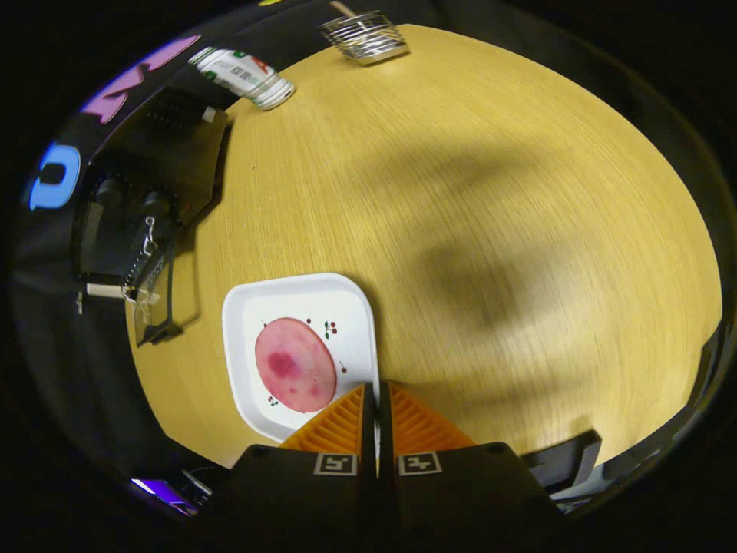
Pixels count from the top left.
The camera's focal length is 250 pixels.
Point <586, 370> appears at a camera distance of 10.3 cm.
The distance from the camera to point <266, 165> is 23.2 cm.
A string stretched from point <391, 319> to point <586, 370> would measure 14.2 cm.
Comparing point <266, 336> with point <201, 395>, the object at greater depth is point <201, 395>.
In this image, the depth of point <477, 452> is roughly 5.9 cm.
